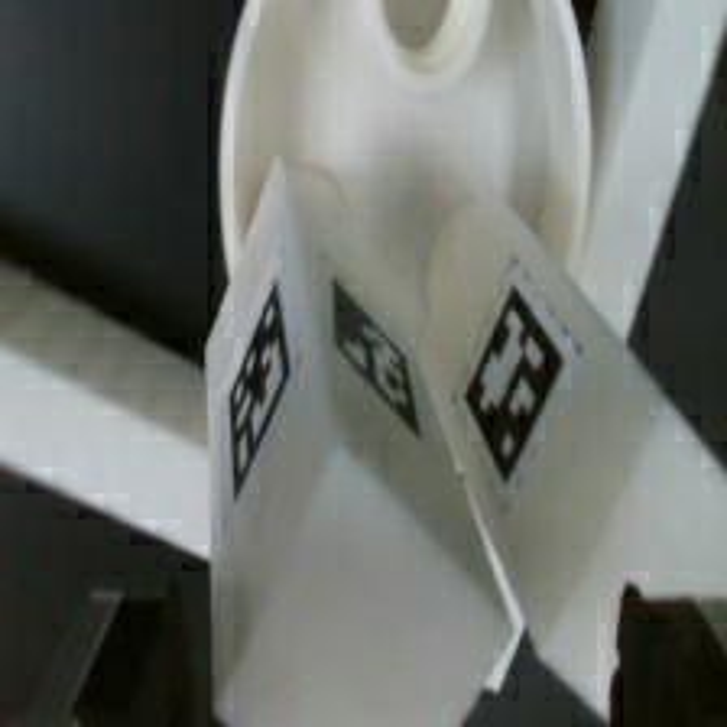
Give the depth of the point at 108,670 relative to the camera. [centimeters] 6.9 cm.
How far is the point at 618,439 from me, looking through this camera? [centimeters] 9.6 cm.
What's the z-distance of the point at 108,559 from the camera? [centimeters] 18.7 cm.
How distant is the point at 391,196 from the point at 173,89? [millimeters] 69 mm.
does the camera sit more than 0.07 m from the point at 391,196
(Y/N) Y.
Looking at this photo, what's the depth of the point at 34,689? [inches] 7.7 in.
